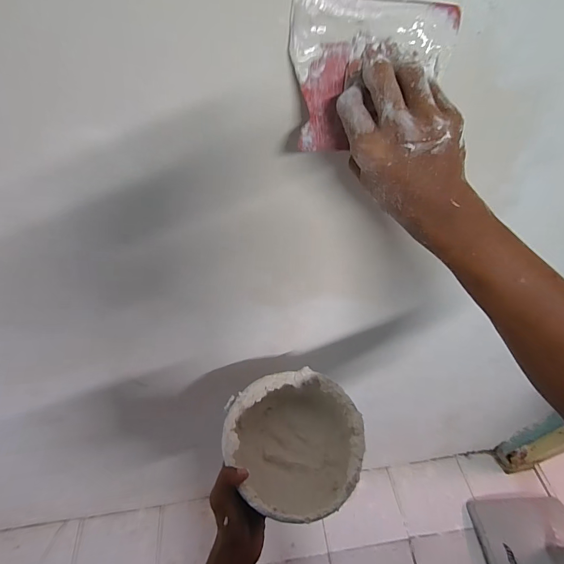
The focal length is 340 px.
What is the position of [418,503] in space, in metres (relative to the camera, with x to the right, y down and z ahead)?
(0.517, 0.839, 1.280)

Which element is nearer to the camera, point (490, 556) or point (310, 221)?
point (310, 221)

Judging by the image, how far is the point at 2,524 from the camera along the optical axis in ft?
3.774

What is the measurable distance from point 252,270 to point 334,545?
1219 mm

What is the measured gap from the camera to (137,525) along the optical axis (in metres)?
1.171

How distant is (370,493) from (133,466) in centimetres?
88.9

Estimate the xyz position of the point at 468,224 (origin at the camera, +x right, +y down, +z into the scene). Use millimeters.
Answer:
(141, -43, 257)

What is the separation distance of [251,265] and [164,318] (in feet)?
0.520

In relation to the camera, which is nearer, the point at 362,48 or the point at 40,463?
the point at 362,48

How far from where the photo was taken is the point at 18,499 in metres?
1.164

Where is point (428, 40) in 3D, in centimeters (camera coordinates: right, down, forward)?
(10.9, -18.0, 25.2)

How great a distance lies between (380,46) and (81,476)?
4.919 feet

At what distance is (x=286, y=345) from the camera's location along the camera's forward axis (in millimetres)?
573

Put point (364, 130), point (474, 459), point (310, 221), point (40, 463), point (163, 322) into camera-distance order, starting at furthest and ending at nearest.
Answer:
point (474, 459), point (40, 463), point (163, 322), point (310, 221), point (364, 130)

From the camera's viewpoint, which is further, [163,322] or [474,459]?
[474,459]

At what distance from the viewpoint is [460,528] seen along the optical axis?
4.006 ft

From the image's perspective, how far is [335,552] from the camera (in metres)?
1.177

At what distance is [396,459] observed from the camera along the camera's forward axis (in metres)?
1.366

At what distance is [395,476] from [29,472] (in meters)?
1.327

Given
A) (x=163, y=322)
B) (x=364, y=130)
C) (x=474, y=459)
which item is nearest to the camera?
(x=364, y=130)

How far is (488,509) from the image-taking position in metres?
1.240

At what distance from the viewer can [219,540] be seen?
38.9cm

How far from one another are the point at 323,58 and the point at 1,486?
1608 mm
